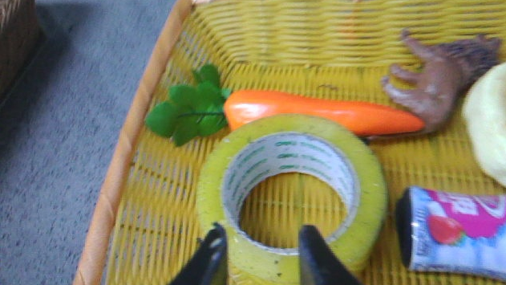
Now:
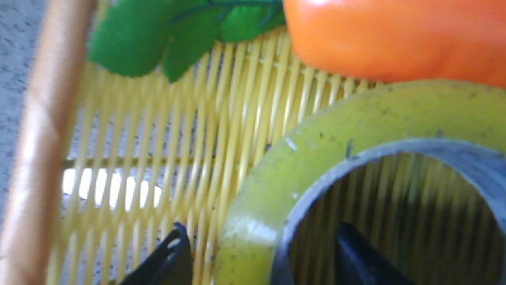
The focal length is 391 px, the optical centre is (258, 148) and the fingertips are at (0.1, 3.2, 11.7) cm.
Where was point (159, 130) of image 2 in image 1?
[170, 166]
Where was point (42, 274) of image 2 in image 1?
[117, 206]
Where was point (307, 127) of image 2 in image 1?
[232, 135]
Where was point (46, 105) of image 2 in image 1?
[128, 136]
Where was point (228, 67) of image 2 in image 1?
[203, 147]
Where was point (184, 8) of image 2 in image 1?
[183, 113]
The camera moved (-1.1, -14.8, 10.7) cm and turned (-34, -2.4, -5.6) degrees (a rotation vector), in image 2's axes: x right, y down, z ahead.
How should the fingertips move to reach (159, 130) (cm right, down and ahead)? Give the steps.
Match in image 1: (170, 166)
Lens distortion: small
With the camera's turn undone = (170, 166) rotated by (34, 2.4, 5.6) degrees = (185, -99)
Parallax in y = -99 - 130 = -229 px
Pixels from centre = -99 - 148 = -247 px
Depth = (focal length * move down - pixels from centre * move ahead) / parallax = (391 * (-14.8) - (-247) * 10.7) / (-229) = (-5786.8 - (-2642.9)) / (-229) = -3143.9 / (-229) = 13.7 cm
Right of the camera = (x - centre x) * depth / focal length = (159 - 258) * 13.7 / 391 = -3.5 cm
Down from the camera = (y - centre y) * depth / focal length = (130 - 148) * 13.7 / 391 = -0.6 cm
Offset = (right, down, depth) - fingertips = (-3.5, -0.6, 13.7) - (0.1, 3.2, 11.7) = (-3.6, -3.8, 2.0) cm
Between the fingers? no
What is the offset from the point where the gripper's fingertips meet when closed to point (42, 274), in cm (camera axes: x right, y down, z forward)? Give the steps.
Match in image 1: (117, 206)
Lens distortion: small
With the camera's turn undone = (117, 206) rotated by (34, 2.4, 5.6) degrees = (129, -53)
Parallax in y = -53 - 274 = -327 px
Pixels from centre = -53 - 148 = -201 px
Depth = (focal length * move down - pixels from centre * move ahead) / parallax = (391 * (-14.8) - (-201) * 10.7) / (-327) = (-5786.8 - (-2150.7)) / (-327) = -3636.1 / (-327) = 11.1 cm
Right of the camera = (x - centre x) * depth / focal length = (42 - 258) * 11.1 / 391 = -6.1 cm
Down from the camera = (y - centre y) * depth / focal length = (274 - 148) * 11.1 / 391 = 3.6 cm
Offset = (right, down, depth) - fingertips = (-6.1, 3.6, 11.1) - (0.1, 3.2, 11.7) = (-6.2, 0.4, -0.6) cm
Between the fingers? no
